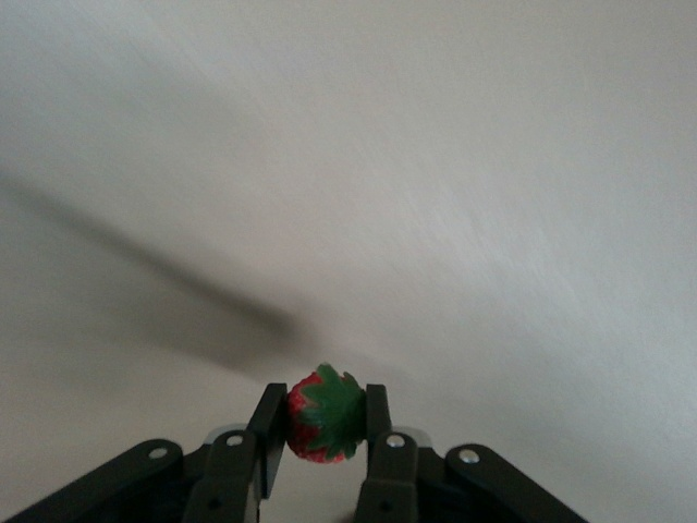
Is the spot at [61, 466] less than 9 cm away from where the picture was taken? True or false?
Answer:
False.
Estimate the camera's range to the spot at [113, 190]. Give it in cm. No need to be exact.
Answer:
18
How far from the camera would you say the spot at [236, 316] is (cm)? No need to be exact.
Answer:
20
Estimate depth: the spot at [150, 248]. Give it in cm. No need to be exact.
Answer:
19
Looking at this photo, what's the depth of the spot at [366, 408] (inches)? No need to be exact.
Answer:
6
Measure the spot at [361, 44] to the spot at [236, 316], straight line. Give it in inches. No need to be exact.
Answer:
5
